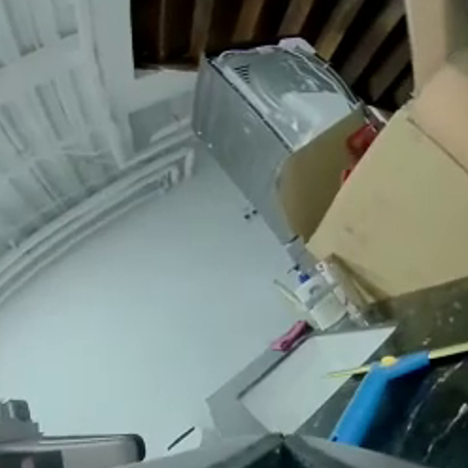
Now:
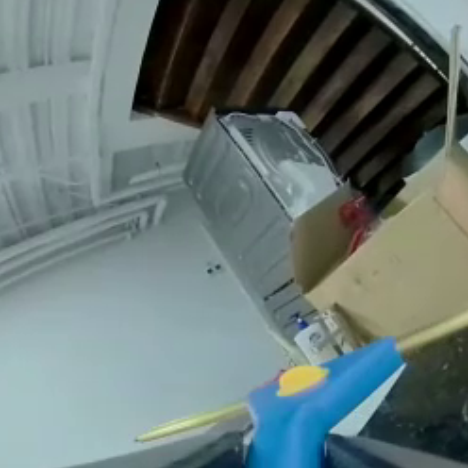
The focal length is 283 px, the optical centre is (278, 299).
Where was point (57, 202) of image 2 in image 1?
[87, 172]
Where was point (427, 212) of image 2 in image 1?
[405, 140]
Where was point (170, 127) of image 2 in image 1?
[180, 77]
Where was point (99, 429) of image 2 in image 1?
[152, 377]
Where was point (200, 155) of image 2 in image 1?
[202, 102]
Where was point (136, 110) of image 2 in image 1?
[140, 68]
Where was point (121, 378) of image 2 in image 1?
[169, 329]
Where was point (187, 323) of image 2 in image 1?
[229, 271]
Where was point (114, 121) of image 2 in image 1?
[119, 84]
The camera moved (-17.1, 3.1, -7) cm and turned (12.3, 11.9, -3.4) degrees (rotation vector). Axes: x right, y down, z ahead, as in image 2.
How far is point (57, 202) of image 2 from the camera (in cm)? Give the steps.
Same point in image 1: (87, 172)
Lens distortion: too large to triangulate
Estimated depth ≈ 202.3 cm
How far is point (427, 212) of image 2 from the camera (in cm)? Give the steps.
Same point in image 1: (405, 140)
Lens distortion: too large to triangulate
Estimated depth ≈ 47.9 cm
